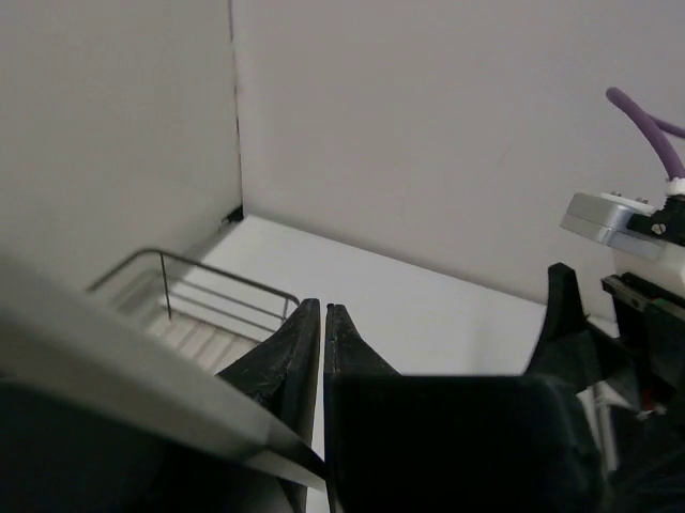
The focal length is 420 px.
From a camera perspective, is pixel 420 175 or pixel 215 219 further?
pixel 215 219

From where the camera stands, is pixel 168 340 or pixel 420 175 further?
pixel 420 175

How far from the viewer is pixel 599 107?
0.581 meters

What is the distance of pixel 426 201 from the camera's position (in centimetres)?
76.6

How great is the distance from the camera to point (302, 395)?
40mm

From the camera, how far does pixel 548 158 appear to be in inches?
25.42

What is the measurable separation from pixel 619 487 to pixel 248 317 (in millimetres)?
555

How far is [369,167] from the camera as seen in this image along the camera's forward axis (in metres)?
0.767

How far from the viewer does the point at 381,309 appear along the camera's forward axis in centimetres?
73.6

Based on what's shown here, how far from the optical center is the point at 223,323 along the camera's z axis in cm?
64.9

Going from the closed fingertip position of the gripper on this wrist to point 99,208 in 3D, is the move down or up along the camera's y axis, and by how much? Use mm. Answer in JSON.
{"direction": "up", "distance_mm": 86}

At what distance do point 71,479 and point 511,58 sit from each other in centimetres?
68.3

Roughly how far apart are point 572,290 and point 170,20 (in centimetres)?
60.4

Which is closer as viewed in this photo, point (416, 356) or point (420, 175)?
point (416, 356)

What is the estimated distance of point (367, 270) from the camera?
812 millimetres

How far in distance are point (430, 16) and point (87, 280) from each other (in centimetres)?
61.3

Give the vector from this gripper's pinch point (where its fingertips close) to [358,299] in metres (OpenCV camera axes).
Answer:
(0.034, 0.054, 0.599)

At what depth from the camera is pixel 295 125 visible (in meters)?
0.775

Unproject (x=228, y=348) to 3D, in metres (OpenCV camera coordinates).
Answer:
(-0.162, 0.126, 0.595)

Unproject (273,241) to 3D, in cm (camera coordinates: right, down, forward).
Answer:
(-14.0, -3.9, 85.3)

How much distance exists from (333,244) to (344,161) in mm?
174

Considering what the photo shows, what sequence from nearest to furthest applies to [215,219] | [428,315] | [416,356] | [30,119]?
[30,119] → [416,356] → [428,315] → [215,219]

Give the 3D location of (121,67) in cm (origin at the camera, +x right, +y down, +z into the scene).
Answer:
(-28.0, -24.4, 52.7)

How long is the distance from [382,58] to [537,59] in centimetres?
22.4

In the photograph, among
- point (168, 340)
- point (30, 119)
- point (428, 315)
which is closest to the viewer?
point (30, 119)

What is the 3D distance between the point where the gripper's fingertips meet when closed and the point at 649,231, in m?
0.179

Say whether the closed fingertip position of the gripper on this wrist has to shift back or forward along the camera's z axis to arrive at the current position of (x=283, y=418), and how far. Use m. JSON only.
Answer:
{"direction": "back", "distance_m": 0.082}
